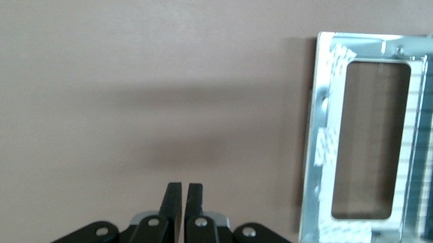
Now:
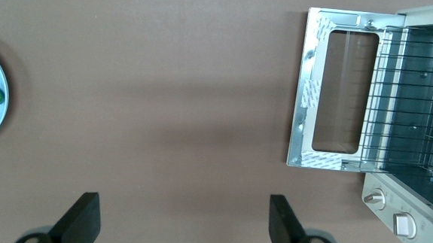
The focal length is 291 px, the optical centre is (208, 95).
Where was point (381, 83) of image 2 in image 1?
[416, 129]
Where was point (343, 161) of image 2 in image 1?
[374, 231]
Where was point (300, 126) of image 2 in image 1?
[316, 189]
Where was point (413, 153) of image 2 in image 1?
out of view
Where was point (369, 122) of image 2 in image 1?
[403, 178]
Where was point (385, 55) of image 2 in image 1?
[421, 91]
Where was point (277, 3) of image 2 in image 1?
[274, 27]
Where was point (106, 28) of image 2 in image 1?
[40, 71]
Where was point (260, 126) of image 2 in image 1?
[261, 190]
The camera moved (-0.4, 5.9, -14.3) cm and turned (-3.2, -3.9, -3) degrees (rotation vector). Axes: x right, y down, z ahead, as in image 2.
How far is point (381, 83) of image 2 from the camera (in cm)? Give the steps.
Match in image 1: (416, 129)
Lens distortion: small
Corrected for the turn = (416, 129) rotated by (3.2, 3.9, 3) degrees = (444, 126)
Shift in x = 444 - 381 = 63 px
Pixels from centre = 444 - 208 = 236 px
Depth = (focal length · move right - pixels from centre · move ahead) / shift = (291 · (-0.4) - 236 · (-14.3)) / 63 = (-116.4 - (-3374.8)) / 63 = 3258.4 / 63 = 51.7 cm
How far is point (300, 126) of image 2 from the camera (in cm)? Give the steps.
Match in image 1: (316, 189)
Lens distortion: small
Corrected for the turn = (316, 189) rotated by (3.2, 3.9, 3) degrees = (332, 180)
Shift in y = 180 - 126 = 54 px
Pixels from centre = 180 - 95 = 85 px
Depth = (focal length · move down - pixels from centre · move ahead) / shift = (291 · 5.9 - 85 · (-14.3)) / 54 = (1716.9 - (-1215.5)) / 54 = 2932.4 / 54 = 54.3 cm
